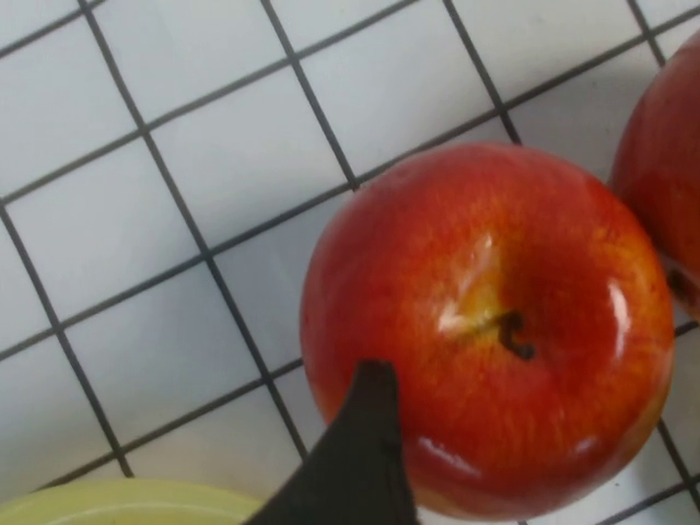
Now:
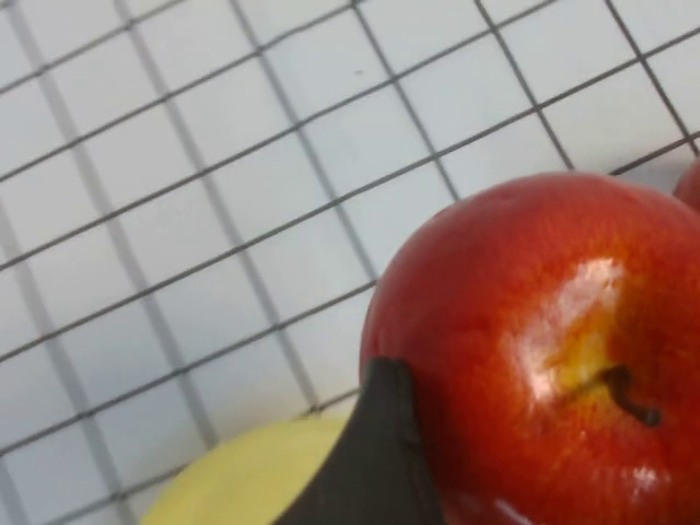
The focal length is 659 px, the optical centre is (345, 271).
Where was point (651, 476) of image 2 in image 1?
moved
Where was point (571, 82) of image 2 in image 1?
out of view
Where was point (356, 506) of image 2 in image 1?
on the gripper
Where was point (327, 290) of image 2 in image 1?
[129, 255]
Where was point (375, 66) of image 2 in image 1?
out of view
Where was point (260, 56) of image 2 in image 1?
out of view
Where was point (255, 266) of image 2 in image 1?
[19, 221]
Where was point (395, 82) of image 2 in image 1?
out of view
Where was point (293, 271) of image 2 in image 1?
[77, 228]
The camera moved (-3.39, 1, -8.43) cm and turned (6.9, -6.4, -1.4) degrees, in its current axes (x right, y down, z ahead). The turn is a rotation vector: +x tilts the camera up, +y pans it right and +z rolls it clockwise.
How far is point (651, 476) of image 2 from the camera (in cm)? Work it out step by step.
In image 1: it moved, so can't triangulate
Depth: about 9.7 cm
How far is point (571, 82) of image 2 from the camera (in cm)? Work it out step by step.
In image 1: out of view, so can't triangulate
Depth: about 27.7 cm
